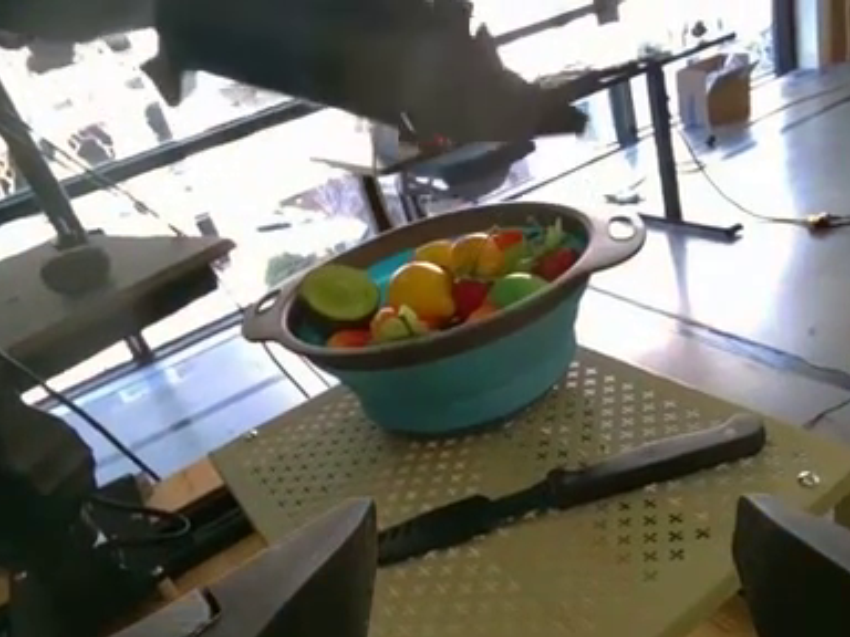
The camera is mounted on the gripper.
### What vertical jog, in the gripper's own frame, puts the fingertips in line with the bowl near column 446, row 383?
Down by 6.8 centimetres.

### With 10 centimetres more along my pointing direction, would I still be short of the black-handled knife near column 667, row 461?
Yes.

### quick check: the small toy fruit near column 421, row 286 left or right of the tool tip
left

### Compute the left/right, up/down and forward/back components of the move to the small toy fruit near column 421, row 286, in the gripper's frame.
Left by 5.7 centimetres, down by 3.0 centimetres, forward by 31.4 centimetres.

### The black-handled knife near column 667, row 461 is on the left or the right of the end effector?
right

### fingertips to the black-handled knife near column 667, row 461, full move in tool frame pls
Right by 6.7 centimetres, down by 9.0 centimetres, forward by 20.9 centimetres.

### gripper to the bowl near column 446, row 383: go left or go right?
left

